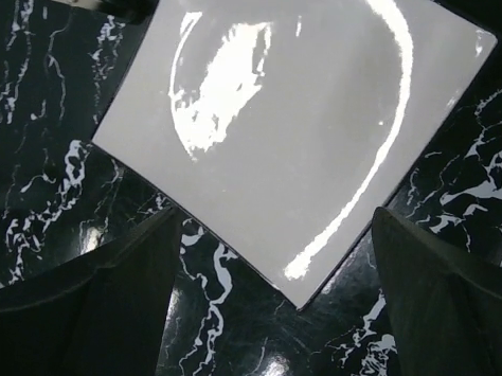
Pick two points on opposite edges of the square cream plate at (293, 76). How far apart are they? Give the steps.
True size ≈ 20.9 cm
Opposite edges: (158, 5), (403, 176)
Apparent size = √((403 − 158)² + (176 − 5)²) = 299 px
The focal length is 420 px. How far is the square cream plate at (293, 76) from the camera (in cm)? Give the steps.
Depth = focal length × true size / apparent size = 420 × 20.9 / 299 = 29.4 cm
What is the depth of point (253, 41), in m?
0.28
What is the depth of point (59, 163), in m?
0.38
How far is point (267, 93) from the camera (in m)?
0.28
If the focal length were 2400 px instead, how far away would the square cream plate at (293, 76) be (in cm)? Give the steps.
Depth = focal length × true size / apparent size = 2400 × 20.9 / 299 = 167.8 cm
